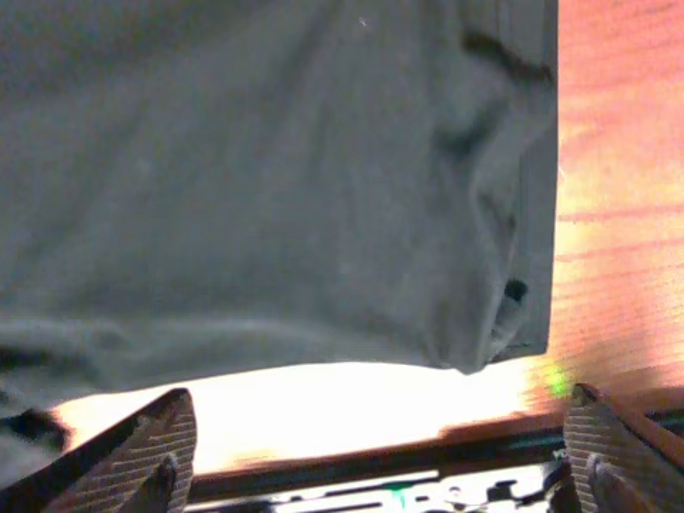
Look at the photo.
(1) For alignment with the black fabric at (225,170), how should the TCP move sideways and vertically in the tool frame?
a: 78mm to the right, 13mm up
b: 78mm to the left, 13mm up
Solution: b
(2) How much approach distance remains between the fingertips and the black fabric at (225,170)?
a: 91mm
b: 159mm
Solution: b
